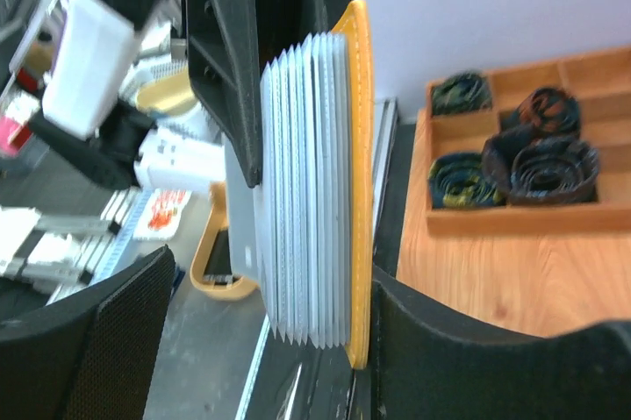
Q1. Moving forward 6.8 centimetres along where it's aimed, does the hand stay short of the yellow cover near (353, 24)?
A1. No.

Q2. Which direction, left or right, aligns the end effector with the yellow cover near (353, 24)?
A2. Right.

